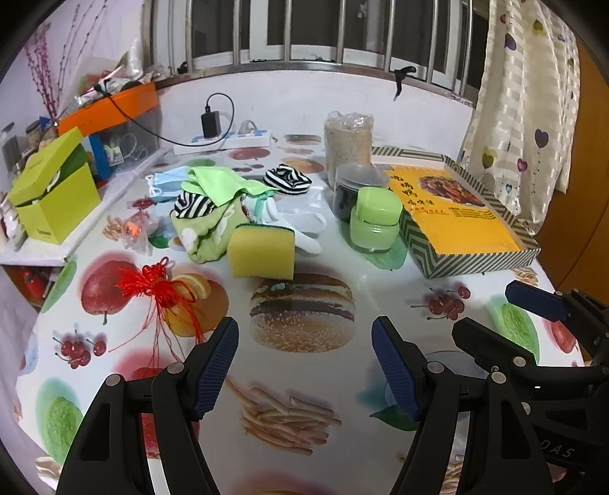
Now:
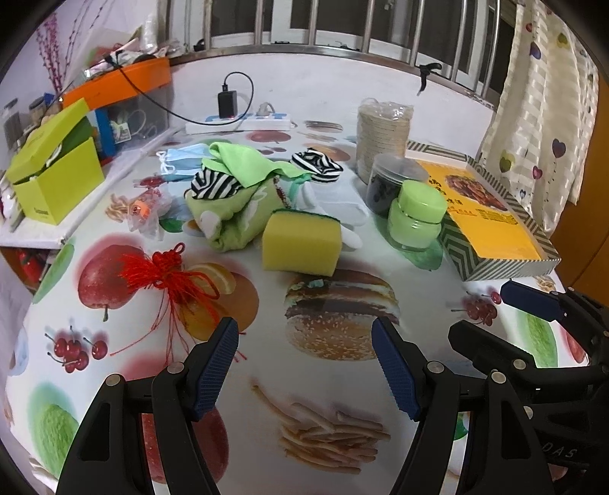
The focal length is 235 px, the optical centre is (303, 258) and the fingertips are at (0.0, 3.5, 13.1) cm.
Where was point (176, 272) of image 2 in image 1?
[161, 281]
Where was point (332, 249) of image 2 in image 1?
[288, 256]
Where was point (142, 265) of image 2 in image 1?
[135, 277]
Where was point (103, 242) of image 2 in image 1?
[102, 258]
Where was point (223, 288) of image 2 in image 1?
[201, 293]
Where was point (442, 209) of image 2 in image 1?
[398, 212]
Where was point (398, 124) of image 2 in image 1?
[358, 134]
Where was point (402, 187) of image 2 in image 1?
[358, 195]
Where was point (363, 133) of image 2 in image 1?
[329, 146]
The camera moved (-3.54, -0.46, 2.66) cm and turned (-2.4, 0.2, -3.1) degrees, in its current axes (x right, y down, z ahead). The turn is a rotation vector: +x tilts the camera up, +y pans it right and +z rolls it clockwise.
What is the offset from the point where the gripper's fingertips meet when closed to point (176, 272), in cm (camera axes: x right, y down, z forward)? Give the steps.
Same point in image 1: (161, 281)
Lens distortion: too large to triangulate
Depth ≈ 16.9 cm
Right of the camera ≈ -10.3 cm
Down from the camera ≈ 1.0 cm
From the fingertips = (right, down, depth) - fingertips = (-10.3, 1.0, 16.9) - (0.0, 3.5, 13.1) = (-10.3, -2.5, 3.8) cm
Is that point where the fingertips would close? no
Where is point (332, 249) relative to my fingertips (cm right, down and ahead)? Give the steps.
Same point in image 1: (288, 256)
Lens distortion: small
Corrected for the turn = (288, 256) rotated by (2.4, -0.2, 3.1) degrees = (288, 245)
Disparity in x = 288 - 332 = -44 px
Pixels from centre = 288 - 303 = -15 px
Depth = (focal length · move right - pixels from centre · move ahead) / disparity = (235 · (-3.54) - (-15) · 2.66) / (-44) = (-831.9 - (-39.9)) / (-44) = -792 / (-44) = 18.0 cm
Right of the camera = (x - centre x) · depth / focal length = (332 - 303) · 18.0 / 235 = 2.2 cm
Down from the camera = (y - centre y) · depth / focal length = (249 - 258) · 18.0 / 235 = -0.7 cm
From the fingertips = (right, down, depth) - fingertips = (2.2, -0.7, 18.0) - (0.0, 3.5, 13.1) = (2.2, -4.2, 4.9) cm
Is that point where the fingertips would close? no
